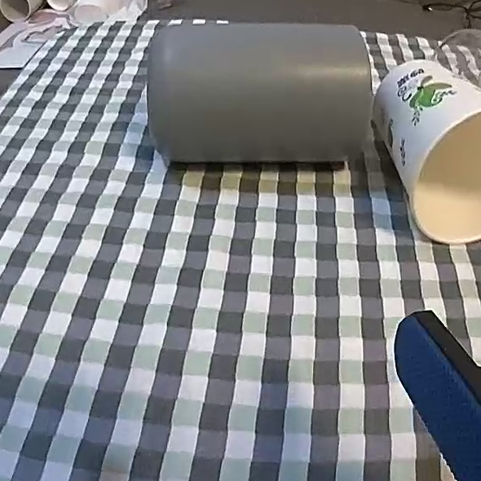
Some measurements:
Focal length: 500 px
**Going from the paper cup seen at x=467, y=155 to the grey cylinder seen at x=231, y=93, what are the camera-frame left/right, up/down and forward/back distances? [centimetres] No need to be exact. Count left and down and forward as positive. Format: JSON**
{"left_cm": 10, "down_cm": -3, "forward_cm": 2}

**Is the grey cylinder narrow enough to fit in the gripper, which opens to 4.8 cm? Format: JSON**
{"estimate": false}

